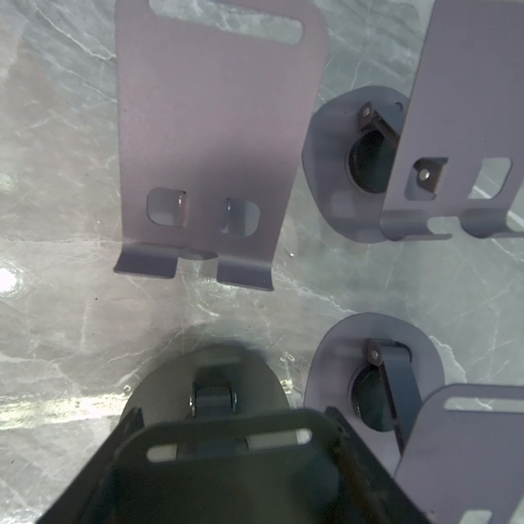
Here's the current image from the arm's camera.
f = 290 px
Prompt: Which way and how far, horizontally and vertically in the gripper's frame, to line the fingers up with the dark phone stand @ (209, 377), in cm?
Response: 1.3 cm to the left, 3.2 cm down

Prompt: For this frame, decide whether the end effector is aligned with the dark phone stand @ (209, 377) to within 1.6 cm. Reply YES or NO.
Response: NO

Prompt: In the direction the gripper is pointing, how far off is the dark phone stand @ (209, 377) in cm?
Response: 4.6 cm

